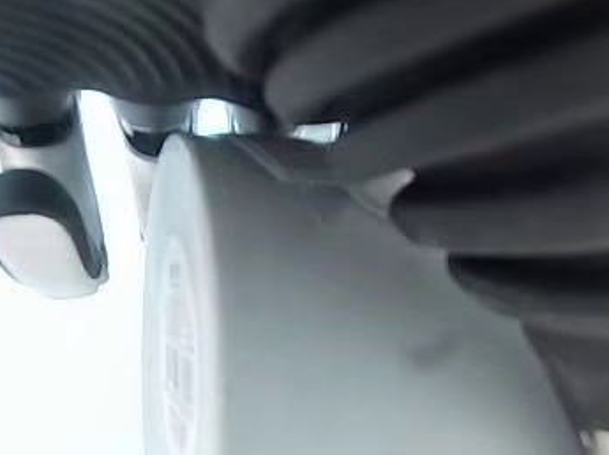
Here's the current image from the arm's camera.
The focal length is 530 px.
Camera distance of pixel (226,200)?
About 80 millimeters
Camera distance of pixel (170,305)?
About 94 millimeters
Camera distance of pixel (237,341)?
About 71 millimeters
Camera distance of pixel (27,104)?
About 100 millimeters
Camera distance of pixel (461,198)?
About 63 millimeters
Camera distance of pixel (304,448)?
About 70 millimeters
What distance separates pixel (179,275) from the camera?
About 88 millimeters
